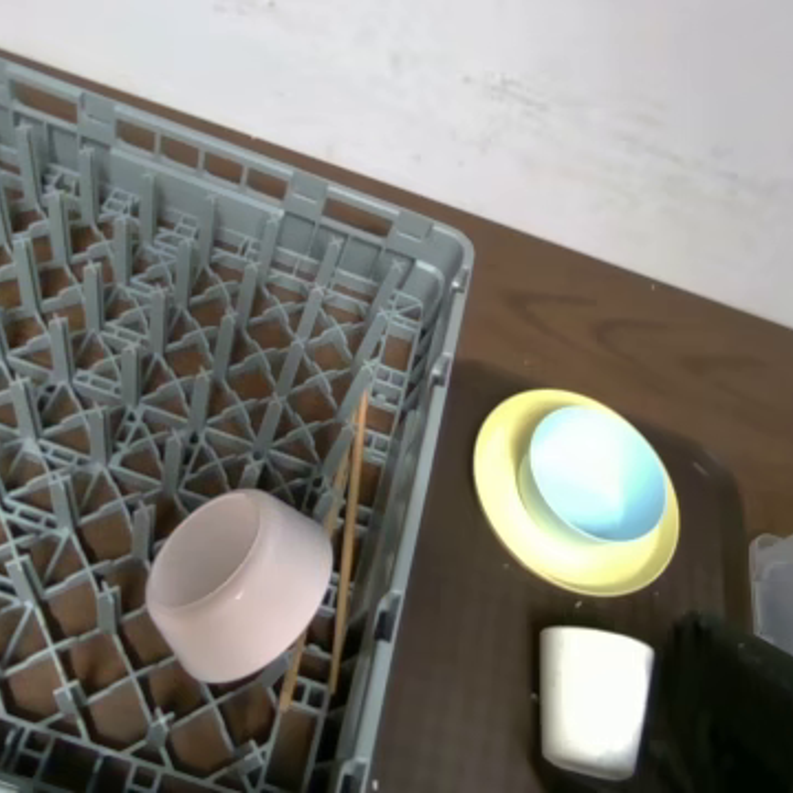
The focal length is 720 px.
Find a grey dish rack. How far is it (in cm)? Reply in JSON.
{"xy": [67, 342], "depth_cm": 54.3}
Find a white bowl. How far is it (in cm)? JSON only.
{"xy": [239, 576], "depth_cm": 39.6}
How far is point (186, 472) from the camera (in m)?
0.539
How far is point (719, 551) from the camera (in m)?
0.612
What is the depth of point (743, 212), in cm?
68.9
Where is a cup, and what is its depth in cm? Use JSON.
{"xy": [595, 661], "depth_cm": 49.1}
